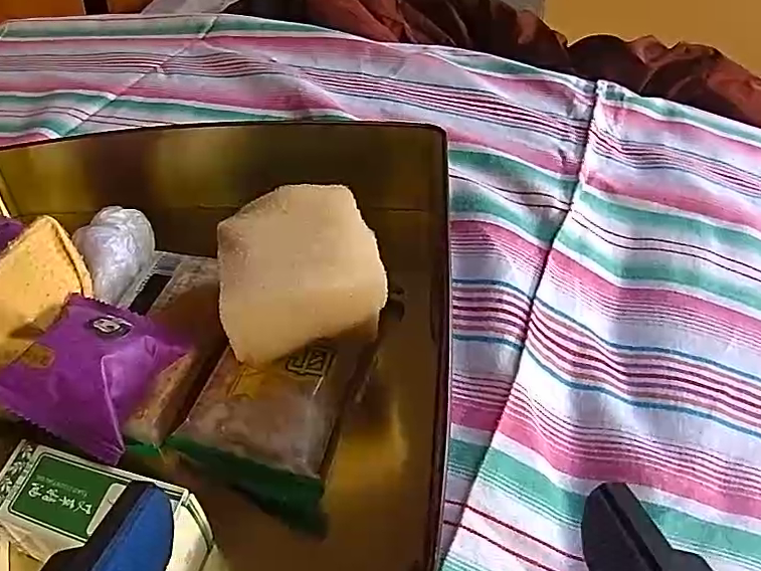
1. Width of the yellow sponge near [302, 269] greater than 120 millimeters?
No
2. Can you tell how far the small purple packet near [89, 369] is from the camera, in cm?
18.8 centimeters
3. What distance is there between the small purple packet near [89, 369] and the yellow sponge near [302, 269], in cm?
7.8 centimeters
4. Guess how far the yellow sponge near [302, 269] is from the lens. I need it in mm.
204 millimeters
